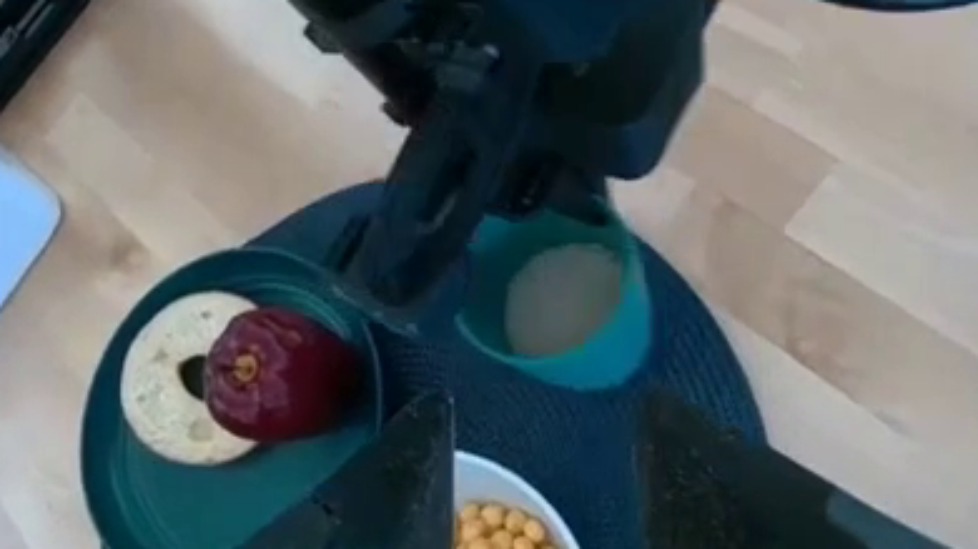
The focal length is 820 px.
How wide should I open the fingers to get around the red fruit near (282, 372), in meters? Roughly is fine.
Roughly 0.08 m.
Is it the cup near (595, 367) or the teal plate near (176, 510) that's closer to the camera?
The cup.
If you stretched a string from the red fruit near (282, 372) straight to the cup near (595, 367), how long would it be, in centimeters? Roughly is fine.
Roughly 15 cm.
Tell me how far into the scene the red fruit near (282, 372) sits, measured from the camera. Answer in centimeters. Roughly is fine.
Roughly 40 cm.
